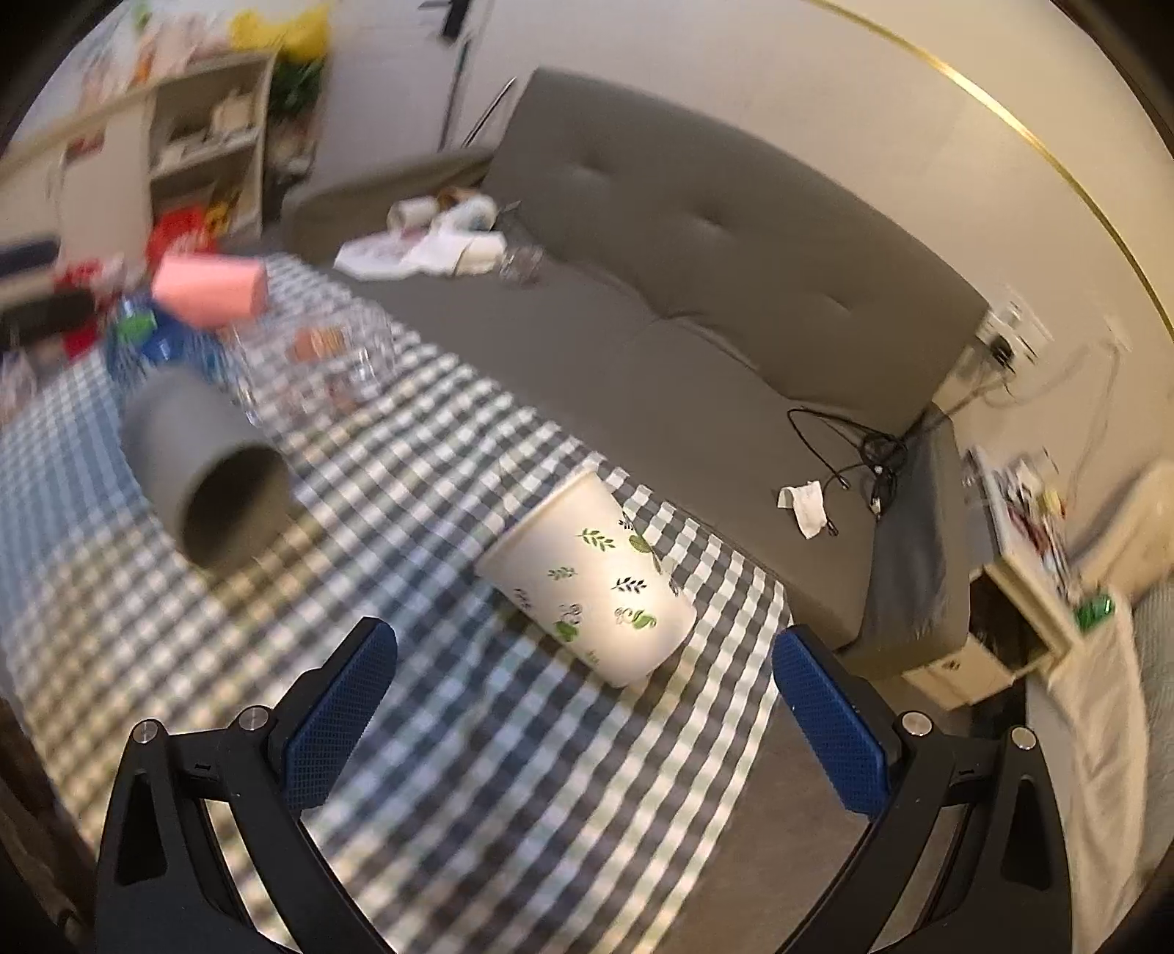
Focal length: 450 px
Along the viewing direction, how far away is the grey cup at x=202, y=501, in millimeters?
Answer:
That's 168 millimeters.
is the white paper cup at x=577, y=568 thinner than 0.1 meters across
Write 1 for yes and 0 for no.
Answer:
1
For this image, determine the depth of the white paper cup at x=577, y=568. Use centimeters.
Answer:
17.6 centimeters.
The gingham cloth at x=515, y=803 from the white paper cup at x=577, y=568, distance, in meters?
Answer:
Close to 0.109 meters.
